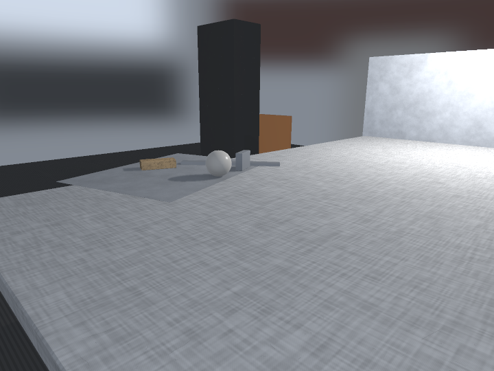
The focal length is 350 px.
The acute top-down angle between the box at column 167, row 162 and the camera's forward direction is 66°.
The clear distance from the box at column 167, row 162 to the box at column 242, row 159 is 6.8 inches.
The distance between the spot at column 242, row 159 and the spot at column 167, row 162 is 8.4 inches.
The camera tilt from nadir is 75°.
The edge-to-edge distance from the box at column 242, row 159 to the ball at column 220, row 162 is 1.8 inches.
